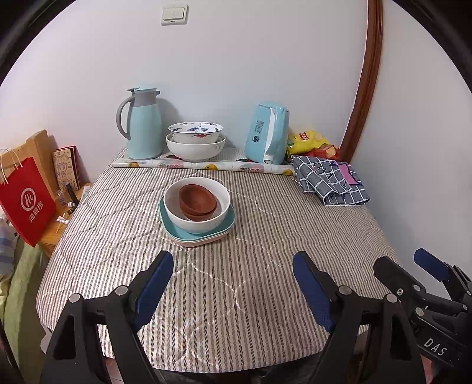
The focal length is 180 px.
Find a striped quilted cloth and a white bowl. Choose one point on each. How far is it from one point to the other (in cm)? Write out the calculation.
Striped quilted cloth: at (233, 310), depth: about 24.9 cm
White bowl: at (171, 195), depth: about 32.7 cm
Gap across the image: about 21.5 cm
Depth gap = 32.7 - 24.9 = 7.8 cm
Straight-line distance = sqrt(gap across the image^2 + depth gap^2) = sqrt(21.5^2 + 7.8^2) = 22.9 cm
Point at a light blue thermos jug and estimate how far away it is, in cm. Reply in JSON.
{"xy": [144, 135], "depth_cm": 49.7}
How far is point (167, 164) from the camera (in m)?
0.511
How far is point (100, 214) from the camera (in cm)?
34.8
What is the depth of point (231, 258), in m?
0.322
